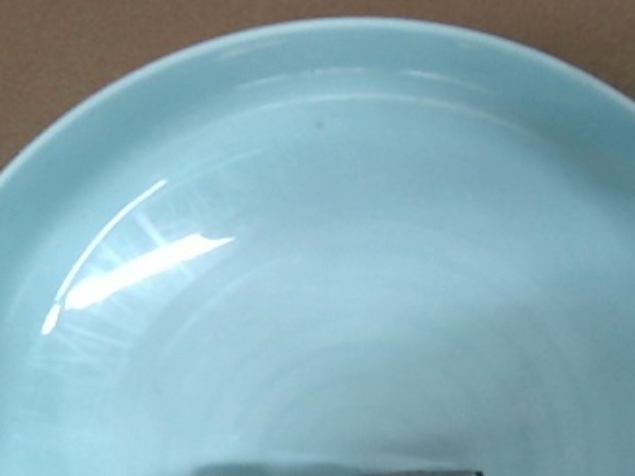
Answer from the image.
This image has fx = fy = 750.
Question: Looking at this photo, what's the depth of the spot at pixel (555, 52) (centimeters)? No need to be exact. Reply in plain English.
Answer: The spot at pixel (555, 52) appears at a camera distance of 15cm.

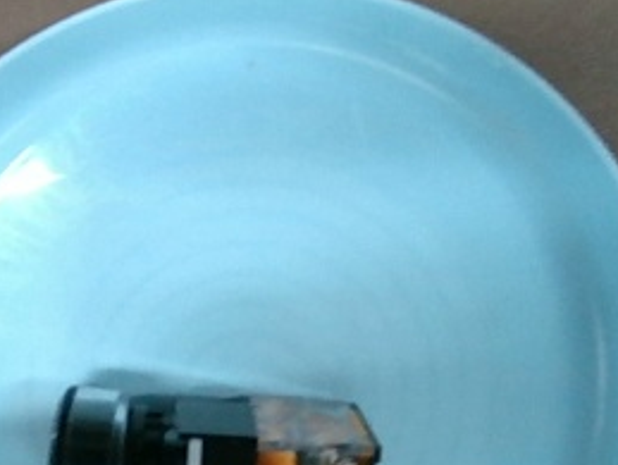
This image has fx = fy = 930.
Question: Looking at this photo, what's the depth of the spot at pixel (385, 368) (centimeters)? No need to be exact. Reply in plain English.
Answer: The spot at pixel (385, 368) appears at a camera distance of 21cm.

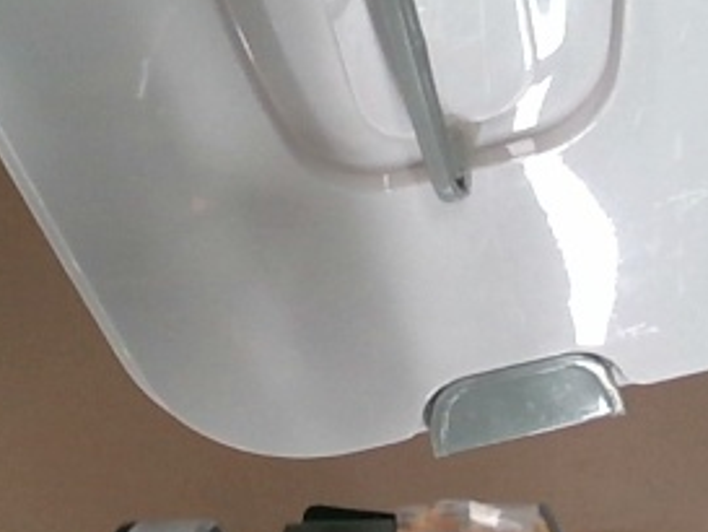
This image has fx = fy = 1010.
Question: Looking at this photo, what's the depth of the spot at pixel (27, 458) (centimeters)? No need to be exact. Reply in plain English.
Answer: The spot at pixel (27, 458) appears at a camera distance of 54cm.

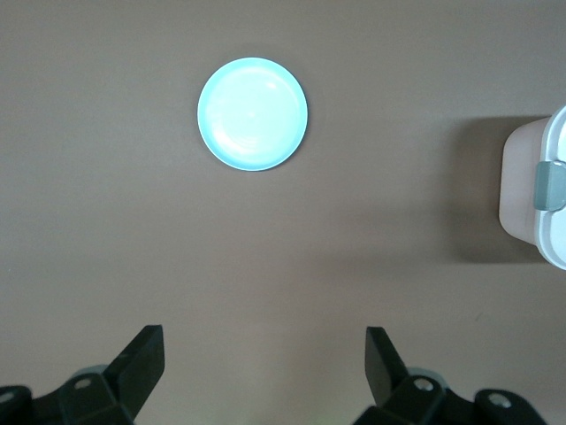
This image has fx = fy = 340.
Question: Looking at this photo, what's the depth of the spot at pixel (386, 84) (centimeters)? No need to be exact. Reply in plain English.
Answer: The spot at pixel (386, 84) appears at a camera distance of 58cm.

